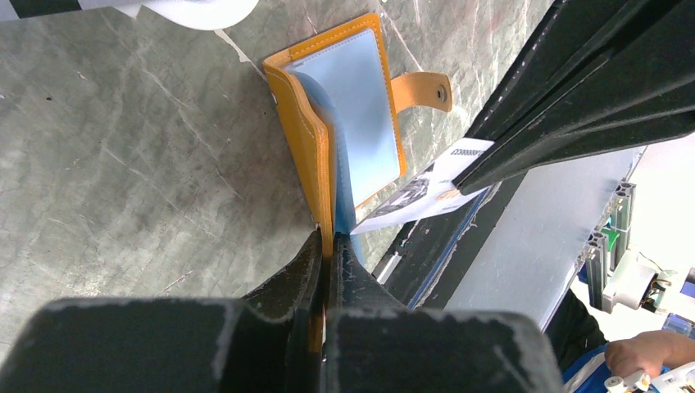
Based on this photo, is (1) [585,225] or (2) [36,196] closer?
(2) [36,196]

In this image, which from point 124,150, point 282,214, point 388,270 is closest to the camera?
point 124,150

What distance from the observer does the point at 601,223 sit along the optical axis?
0.687m

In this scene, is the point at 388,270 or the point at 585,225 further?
the point at 585,225

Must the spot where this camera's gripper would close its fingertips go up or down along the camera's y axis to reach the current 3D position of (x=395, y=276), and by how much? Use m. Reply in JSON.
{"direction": "down", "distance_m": 0.046}

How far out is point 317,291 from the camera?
88 millimetres

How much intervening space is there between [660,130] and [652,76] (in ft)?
0.168

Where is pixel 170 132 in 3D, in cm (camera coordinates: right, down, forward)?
(-7.4, -2.8, 14.8)

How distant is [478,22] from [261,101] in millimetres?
180

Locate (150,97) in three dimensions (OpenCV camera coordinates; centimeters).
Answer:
(-7.8, -4.0, 14.0)

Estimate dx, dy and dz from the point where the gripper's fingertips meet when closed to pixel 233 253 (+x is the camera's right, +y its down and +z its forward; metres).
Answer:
(-0.054, 0.011, 0.037)

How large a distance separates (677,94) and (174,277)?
202 millimetres

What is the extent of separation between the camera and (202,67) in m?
0.148

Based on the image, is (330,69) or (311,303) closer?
(311,303)

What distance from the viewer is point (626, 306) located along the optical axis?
84.7 cm

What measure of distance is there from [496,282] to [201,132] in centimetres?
38.9

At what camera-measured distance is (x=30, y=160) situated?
0.402ft

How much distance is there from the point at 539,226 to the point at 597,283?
50.3cm

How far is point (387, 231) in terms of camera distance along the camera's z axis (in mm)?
264

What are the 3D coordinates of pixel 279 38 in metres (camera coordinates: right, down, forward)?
(-0.032, -0.075, 0.166)

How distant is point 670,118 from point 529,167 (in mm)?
45

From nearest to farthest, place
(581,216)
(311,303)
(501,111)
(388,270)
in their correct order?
(311,303) → (501,111) → (388,270) → (581,216)

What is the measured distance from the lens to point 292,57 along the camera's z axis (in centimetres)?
16.7

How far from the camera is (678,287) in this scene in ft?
2.678

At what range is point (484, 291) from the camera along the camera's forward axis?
16.30 inches

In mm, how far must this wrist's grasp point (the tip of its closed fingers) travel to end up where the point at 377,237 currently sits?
115

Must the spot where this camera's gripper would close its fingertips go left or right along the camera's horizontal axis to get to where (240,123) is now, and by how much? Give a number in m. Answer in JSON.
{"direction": "left", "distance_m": 0.044}
